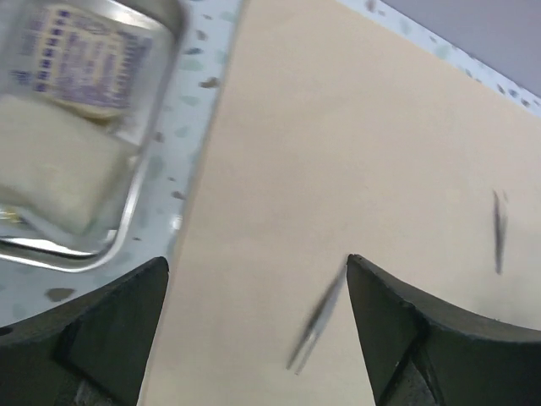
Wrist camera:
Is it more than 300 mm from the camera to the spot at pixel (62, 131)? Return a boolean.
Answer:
False
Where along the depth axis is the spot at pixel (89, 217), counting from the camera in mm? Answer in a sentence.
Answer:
It's roughly 234 mm from the lens.
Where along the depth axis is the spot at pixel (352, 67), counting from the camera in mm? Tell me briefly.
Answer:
386 mm, roughly.
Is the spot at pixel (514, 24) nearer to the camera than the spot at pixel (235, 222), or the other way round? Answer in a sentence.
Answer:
The spot at pixel (235, 222) sits closer.
